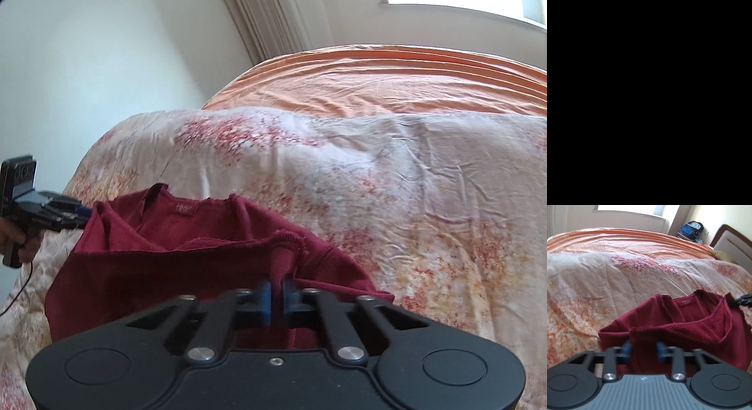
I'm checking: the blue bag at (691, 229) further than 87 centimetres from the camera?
yes
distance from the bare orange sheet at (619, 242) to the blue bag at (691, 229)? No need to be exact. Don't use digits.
one hundred seventy-seven centimetres
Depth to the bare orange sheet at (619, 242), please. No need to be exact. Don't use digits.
sixty-nine centimetres
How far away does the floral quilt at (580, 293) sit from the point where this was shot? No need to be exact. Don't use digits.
eighteen centimetres
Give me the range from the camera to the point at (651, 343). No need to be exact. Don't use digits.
fifteen centimetres
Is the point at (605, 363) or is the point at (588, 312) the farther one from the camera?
the point at (588, 312)
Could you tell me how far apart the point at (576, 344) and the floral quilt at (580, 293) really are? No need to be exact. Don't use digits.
nine centimetres
